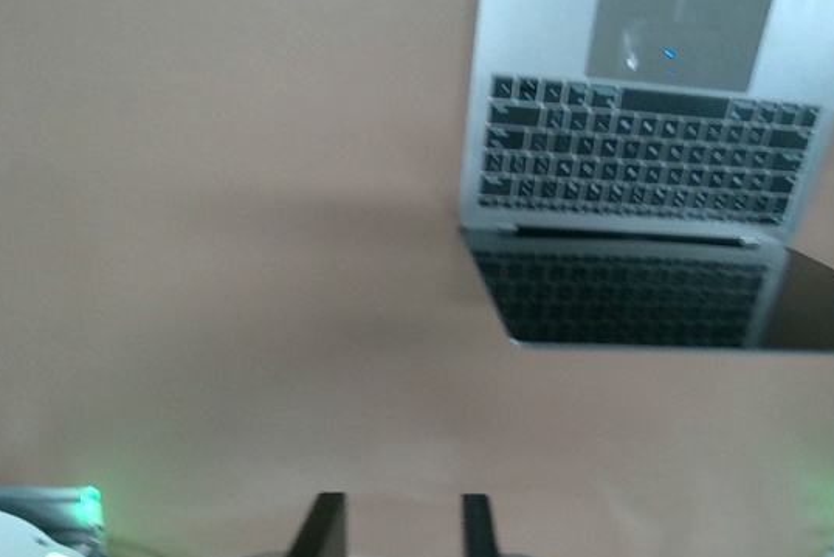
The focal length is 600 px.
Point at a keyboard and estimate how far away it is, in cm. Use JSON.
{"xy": [575, 146], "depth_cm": 47.0}
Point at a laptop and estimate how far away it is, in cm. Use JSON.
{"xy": [658, 92], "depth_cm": 46.1}
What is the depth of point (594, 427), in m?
0.59
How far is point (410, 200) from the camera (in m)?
0.48
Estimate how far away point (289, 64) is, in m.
0.42
